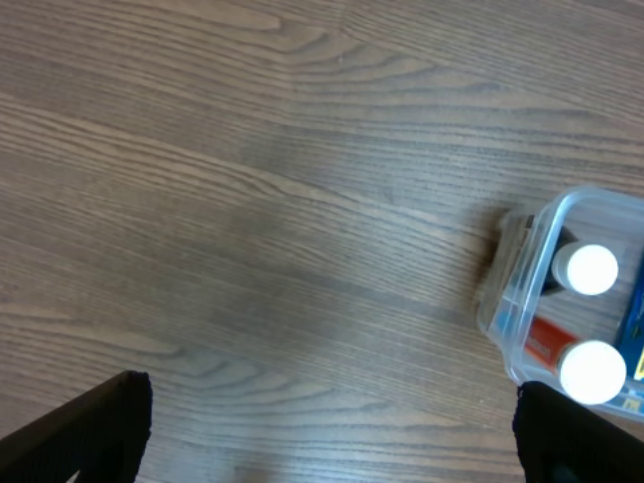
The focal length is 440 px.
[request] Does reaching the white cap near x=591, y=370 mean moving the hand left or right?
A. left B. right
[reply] B. right
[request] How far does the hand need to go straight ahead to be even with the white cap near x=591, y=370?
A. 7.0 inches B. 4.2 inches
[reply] B. 4.2 inches
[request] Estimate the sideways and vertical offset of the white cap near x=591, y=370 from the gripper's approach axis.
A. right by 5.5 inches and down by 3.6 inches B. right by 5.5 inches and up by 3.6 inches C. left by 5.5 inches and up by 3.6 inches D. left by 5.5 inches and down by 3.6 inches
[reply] A. right by 5.5 inches and down by 3.6 inches
